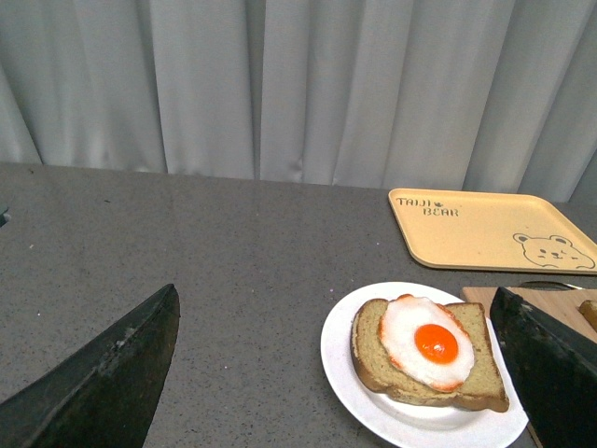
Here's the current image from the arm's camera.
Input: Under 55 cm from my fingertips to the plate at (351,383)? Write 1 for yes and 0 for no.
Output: 1
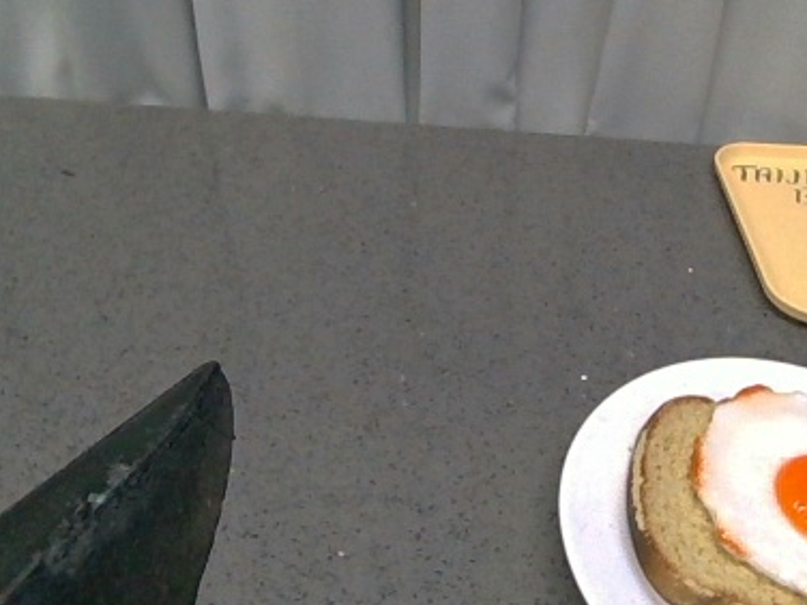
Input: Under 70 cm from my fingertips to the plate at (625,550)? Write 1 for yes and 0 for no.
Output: 1
